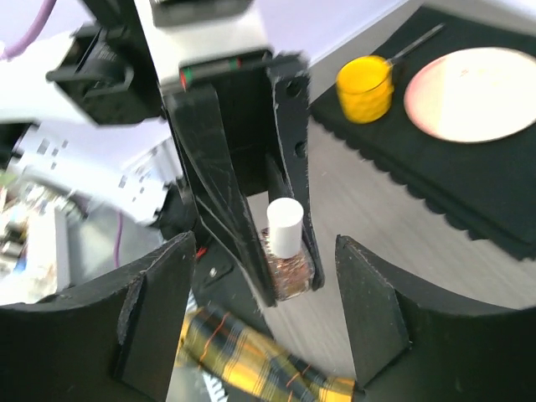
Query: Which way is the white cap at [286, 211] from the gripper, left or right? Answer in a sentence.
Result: Compared with the jaws, the white cap at [286, 211] is off to the right.
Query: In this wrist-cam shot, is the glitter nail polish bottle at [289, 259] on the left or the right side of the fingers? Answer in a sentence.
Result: Horizontally, the glitter nail polish bottle at [289, 259] is offset from the gripper to the right.
